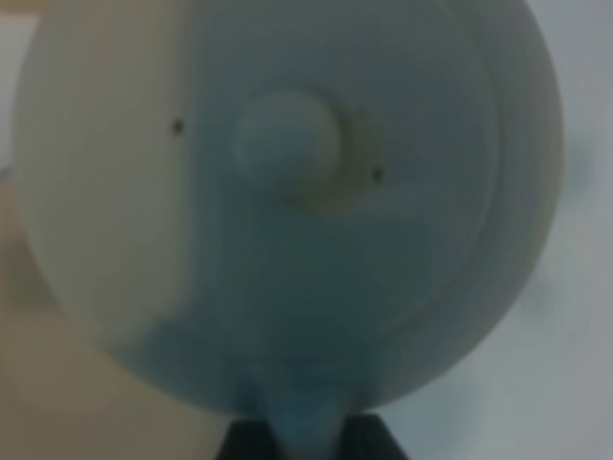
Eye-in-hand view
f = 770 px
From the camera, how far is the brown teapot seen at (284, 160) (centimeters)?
17.0
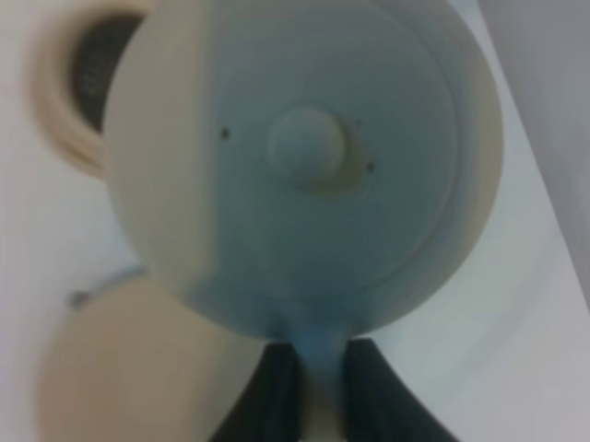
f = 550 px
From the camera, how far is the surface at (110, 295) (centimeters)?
24.8
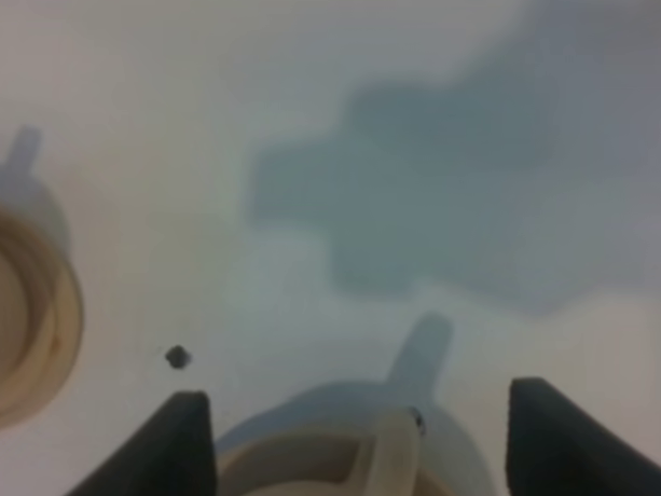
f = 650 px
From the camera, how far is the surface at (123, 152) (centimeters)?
21.3
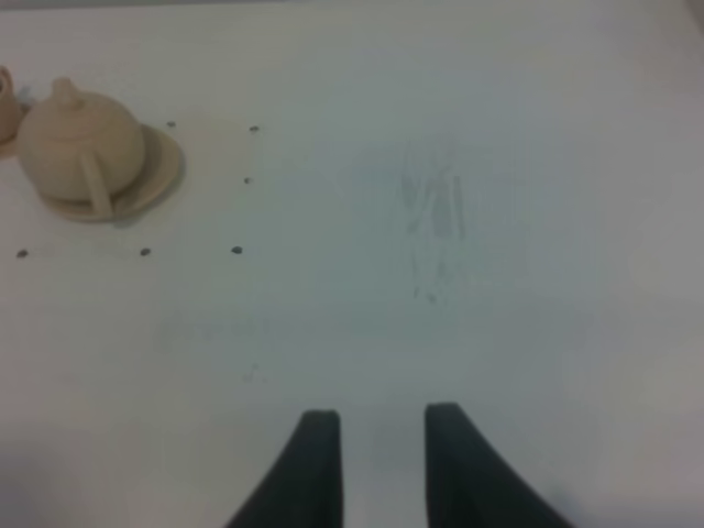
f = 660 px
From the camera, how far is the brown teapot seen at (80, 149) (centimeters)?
45.9
